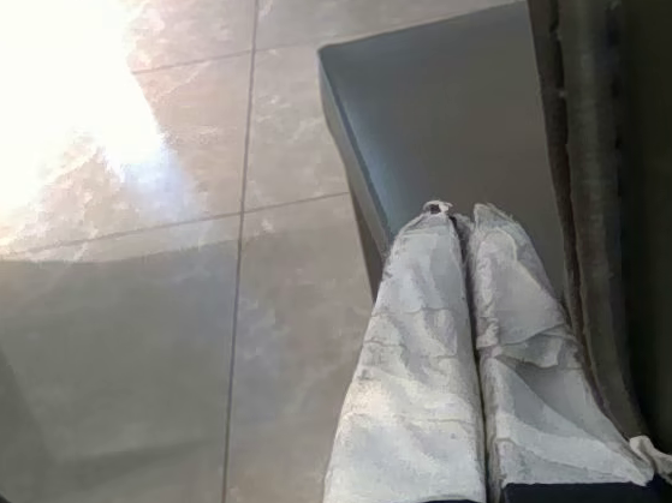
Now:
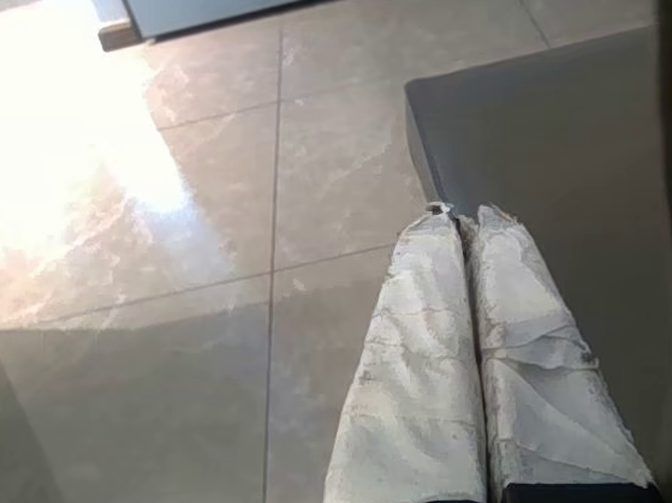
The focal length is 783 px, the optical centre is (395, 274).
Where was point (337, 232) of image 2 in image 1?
[306, 177]
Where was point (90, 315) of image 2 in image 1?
[61, 248]
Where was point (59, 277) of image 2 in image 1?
[31, 212]
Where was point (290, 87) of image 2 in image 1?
[265, 37]
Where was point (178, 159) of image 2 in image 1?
[152, 102]
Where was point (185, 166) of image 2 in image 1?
[159, 109]
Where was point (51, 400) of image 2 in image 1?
[21, 326]
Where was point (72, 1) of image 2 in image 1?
out of view
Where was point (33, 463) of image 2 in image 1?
[3, 385]
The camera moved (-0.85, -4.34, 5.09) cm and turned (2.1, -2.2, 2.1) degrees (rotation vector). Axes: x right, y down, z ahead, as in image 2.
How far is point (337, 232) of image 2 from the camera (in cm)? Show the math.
Match in image 1: (306, 177)
Lens distortion: small
With the camera's turn undone = (306, 177) rotated by (-2.1, 2.2, -2.1) degrees = (334, 209)
Parallax in y = 209 − 232 = -23 px
Pixels from centre = 209 − 274 = -65 px
Depth = (focal length × move down − pixels from centre × move ahead) ÷ parallax = (783 × (-4.34) − (-65) × 5.09) ÷ (-23) = (-3398.22 − (-330.85)) ÷ (-23) = -3067.37 ÷ (-23) = 133.4 cm
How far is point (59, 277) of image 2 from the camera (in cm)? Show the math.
Match in image 1: (31, 212)
Lens distortion: small
With the camera's turn undone = (31, 212) rotated by (-2.1, 2.2, -2.1) degrees = (66, 254)
Parallax in y = 254 − 277 = -23 px
Pixels from centre = 254 − 274 = -20 px
Depth = (focal length × move down − pixels from centre × move ahead) ÷ parallax = (783 × (-4.34) − (-20) × 5.09) ÷ (-23) = (-3398.22 − (-101.8)) ÷ (-23) = -3296.42 ÷ (-23) = 143.3 cm
